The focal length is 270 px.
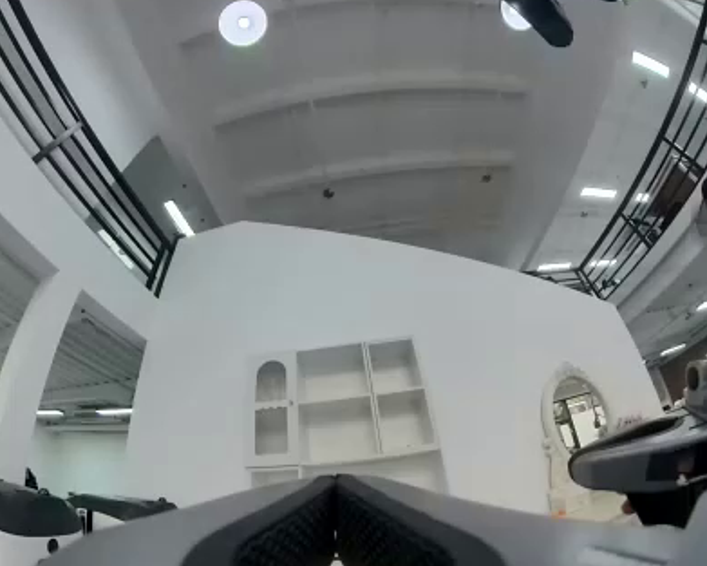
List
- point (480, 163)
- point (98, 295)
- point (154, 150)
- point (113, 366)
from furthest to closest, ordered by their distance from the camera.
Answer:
1. point (480, 163)
2. point (154, 150)
3. point (113, 366)
4. point (98, 295)

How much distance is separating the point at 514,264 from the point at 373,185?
3792mm

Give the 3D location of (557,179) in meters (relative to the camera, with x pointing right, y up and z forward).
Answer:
(3.955, 2.179, 4.749)

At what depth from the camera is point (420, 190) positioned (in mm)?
5295

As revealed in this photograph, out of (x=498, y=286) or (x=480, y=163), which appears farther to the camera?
(x=480, y=163)

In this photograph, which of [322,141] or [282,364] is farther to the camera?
[322,141]

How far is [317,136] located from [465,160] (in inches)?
104.36

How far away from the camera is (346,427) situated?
4.760 ft

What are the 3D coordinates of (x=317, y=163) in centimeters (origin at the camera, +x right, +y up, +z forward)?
(-60.9, 211.8, 477.2)

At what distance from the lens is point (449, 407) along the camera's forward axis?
4.838ft

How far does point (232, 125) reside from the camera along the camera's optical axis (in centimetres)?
399.2

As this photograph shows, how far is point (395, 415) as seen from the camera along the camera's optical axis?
147.0 cm

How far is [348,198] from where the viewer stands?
528.0cm

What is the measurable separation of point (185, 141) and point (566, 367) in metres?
4.907

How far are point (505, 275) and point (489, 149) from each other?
12.040ft

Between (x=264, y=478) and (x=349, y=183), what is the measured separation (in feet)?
16.017

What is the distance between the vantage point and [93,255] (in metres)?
1.559

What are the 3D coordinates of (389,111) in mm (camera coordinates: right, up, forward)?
(590, 2779, 4222)

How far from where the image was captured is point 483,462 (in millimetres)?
1248

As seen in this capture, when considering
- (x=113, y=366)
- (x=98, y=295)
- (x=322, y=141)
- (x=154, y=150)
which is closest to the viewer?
(x=98, y=295)

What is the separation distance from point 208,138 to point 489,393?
4.947 metres

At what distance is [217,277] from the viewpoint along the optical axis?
7.777 ft
